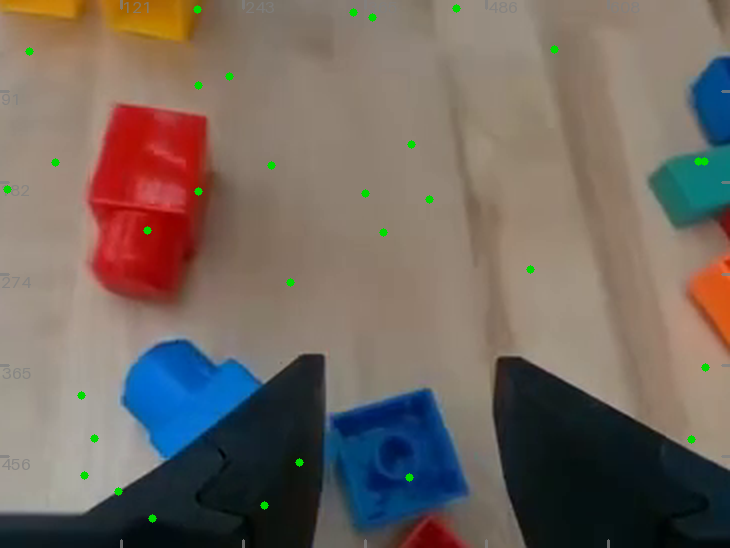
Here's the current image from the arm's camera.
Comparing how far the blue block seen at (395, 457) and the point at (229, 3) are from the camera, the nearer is the blue block seen at (395, 457).
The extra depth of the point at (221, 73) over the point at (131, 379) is 78 mm.
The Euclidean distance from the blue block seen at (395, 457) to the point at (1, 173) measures 168 mm.
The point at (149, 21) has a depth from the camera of 255 mm.
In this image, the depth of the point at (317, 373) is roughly 99 mm.
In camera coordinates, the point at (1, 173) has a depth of 225 mm.
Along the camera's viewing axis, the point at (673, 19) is 314 mm out.
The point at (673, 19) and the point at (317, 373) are 298 mm apart.
